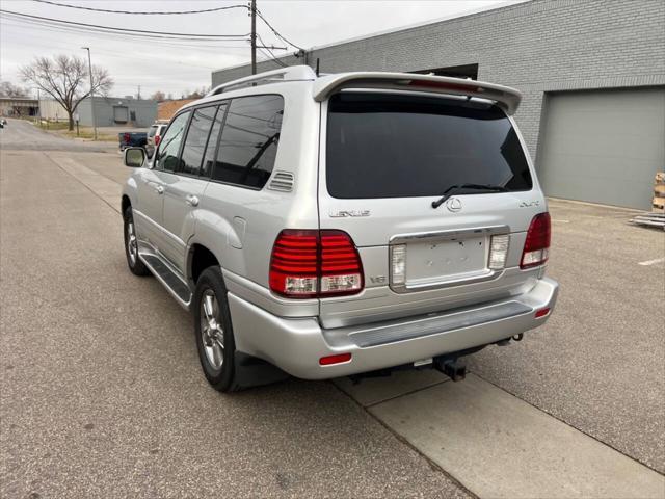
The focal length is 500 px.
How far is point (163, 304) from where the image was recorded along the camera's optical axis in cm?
486

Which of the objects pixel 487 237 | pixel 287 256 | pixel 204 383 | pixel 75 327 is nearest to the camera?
pixel 287 256

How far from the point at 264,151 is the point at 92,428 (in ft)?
5.95

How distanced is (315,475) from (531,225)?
186cm

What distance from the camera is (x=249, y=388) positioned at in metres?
3.22

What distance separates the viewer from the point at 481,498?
2.34 metres

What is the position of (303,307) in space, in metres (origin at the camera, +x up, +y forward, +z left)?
(-0.27, 2.36, 0.13)

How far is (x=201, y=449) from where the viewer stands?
2.64 meters

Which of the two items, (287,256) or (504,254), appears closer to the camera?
(287,256)

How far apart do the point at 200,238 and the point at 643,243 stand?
8017 mm

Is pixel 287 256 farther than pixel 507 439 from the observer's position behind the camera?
No

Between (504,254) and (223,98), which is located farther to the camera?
(223,98)

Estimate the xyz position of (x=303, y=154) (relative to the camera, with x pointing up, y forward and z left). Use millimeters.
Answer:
(457, 2408, 137)

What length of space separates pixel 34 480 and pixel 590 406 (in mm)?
3146

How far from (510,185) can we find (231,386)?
6.75 ft

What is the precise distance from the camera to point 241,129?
307 centimetres

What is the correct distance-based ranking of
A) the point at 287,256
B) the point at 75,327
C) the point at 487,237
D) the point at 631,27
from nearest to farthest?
the point at 287,256 < the point at 487,237 < the point at 75,327 < the point at 631,27

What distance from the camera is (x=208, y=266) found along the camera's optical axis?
3398mm

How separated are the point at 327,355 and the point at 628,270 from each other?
5749 millimetres

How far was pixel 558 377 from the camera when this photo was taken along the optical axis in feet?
11.6

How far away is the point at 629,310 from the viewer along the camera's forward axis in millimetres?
5020

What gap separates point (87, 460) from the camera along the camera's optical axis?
8.30ft

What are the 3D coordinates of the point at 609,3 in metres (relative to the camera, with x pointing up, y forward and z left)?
(6.08, 12.39, -6.85)
